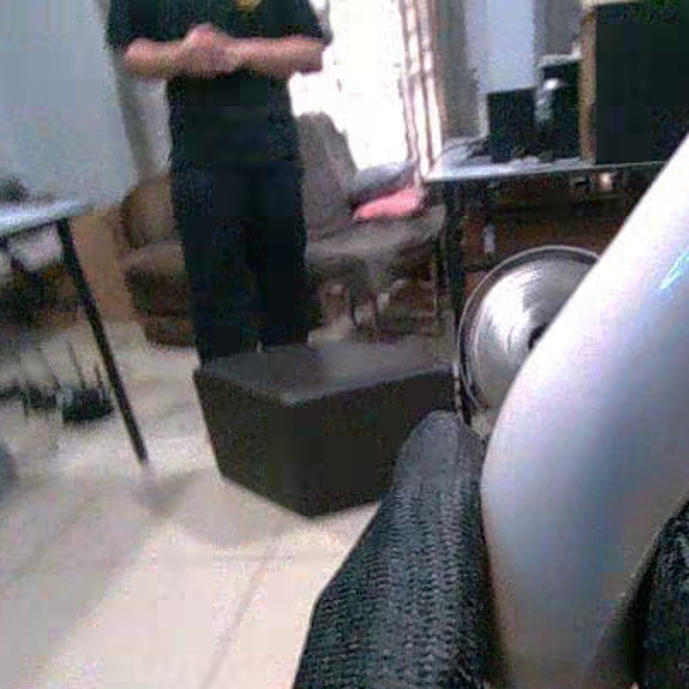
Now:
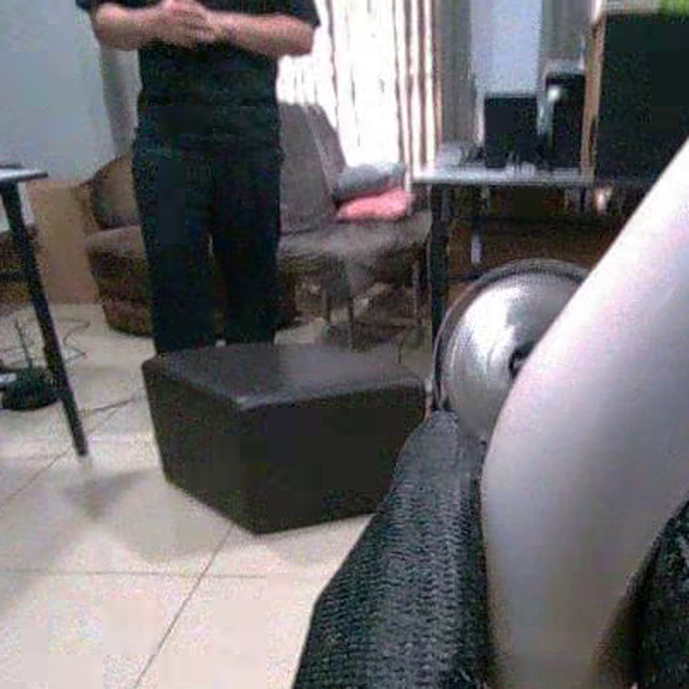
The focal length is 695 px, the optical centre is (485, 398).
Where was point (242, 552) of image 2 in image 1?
[300, 535]
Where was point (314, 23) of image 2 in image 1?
[326, 40]
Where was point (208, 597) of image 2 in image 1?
[273, 577]
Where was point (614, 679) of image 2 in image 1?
on the gripper
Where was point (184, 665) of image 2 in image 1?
[261, 635]
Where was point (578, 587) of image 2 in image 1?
moved
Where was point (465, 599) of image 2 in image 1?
on the gripper
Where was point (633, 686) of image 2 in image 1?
on the gripper
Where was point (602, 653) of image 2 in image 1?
on the gripper
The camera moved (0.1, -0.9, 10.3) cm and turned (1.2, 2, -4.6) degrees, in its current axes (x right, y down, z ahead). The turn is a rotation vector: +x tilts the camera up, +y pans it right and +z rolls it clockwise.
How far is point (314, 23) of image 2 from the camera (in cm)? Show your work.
Match in image 1: (326, 40)
Lens distortion: small
Without the rotation = (326, 40) rotated by (-1.2, -2, 4.6) degrees = (331, 43)
Disparity in y = 43 - 23 = 20 px
Pixels from centre = 43 - 398 = -355 px
Depth = (focal length * move down - pixels from centre * move ahead) / disparity = (695 * (-0.9) - (-355) * 10.3) / 20 = (-625.5 - (-3656.5)) / 20 = 3031 / 20 = 151.6 cm
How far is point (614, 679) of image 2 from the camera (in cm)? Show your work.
Match in image 1: it moves with the camera, so can't triangulate
Depth ~ 7.6 cm
